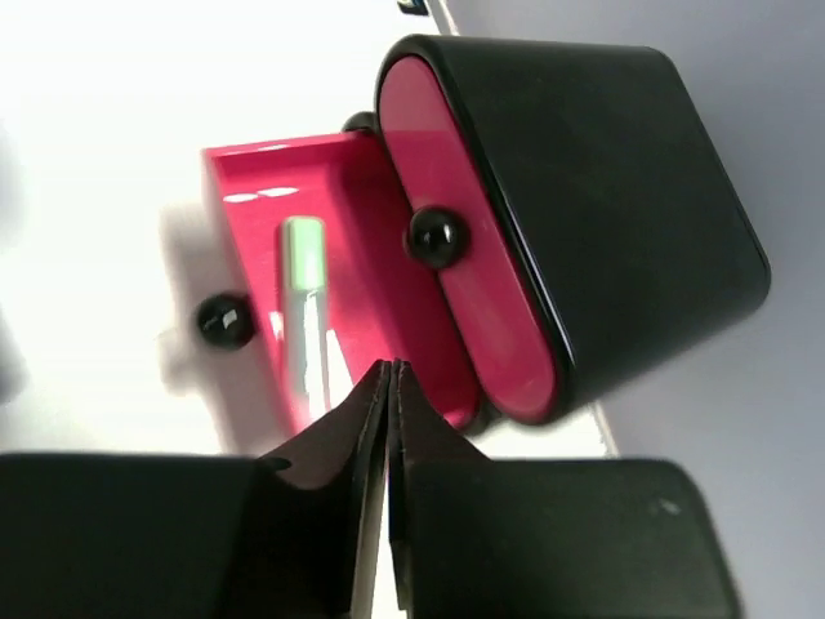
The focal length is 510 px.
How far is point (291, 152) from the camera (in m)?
0.277
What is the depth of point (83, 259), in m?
0.297
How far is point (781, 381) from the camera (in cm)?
33.5
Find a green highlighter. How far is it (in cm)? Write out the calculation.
Location: (302, 241)
Opposite edges: (284, 320), (328, 319)
Size in pixels = sqrt((328 - 284)^2 + (320 - 319)^2) = 44 px
Physical size: about 2.2 cm
Distance = focal length * physical size / size in pixels = 510 * 2.2 / 44 = 25.5 cm
